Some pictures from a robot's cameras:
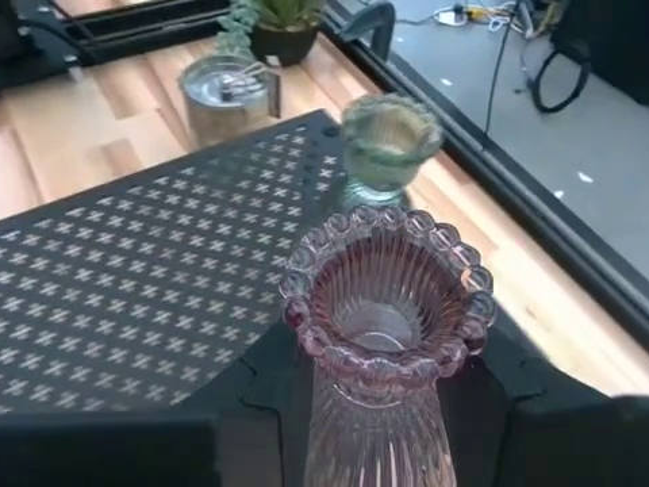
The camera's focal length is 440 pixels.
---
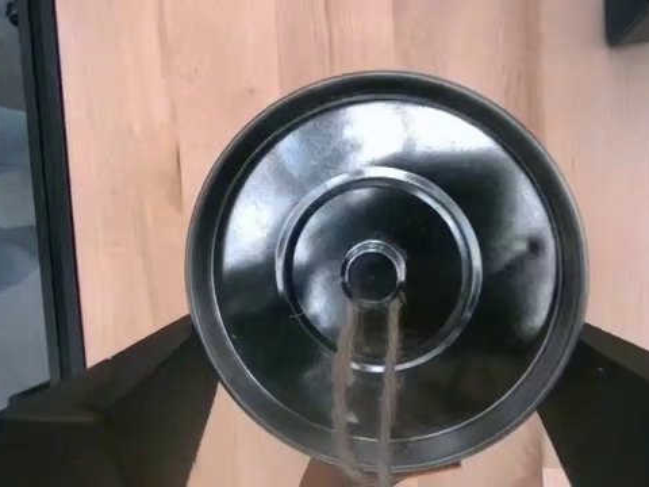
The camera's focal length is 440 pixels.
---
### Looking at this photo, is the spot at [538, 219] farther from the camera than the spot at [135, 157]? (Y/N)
N

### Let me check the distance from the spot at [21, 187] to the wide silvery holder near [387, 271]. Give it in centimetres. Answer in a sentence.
A string stretched from the spot at [21, 187] to the wide silvery holder near [387, 271] would measure 21 cm.

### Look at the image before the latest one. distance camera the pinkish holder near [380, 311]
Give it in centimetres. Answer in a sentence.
From the lens, the pinkish holder near [380, 311] is about 10 cm away.

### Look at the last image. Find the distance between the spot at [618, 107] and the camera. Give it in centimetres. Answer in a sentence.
Looking through the camera, the spot at [618, 107] is about 15 cm away.

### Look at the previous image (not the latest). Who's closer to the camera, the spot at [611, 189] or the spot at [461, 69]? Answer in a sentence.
The nearer to the camera, of the spot at [611, 189] and the spot at [461, 69], is the spot at [611, 189].

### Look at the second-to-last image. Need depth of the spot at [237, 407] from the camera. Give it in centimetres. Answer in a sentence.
Seen from the camera, the spot at [237, 407] lies at a depth of 6 cm.

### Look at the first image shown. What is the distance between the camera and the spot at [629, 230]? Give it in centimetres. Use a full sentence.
The distance between the camera and the spot at [629, 230] comes out to 161 cm.

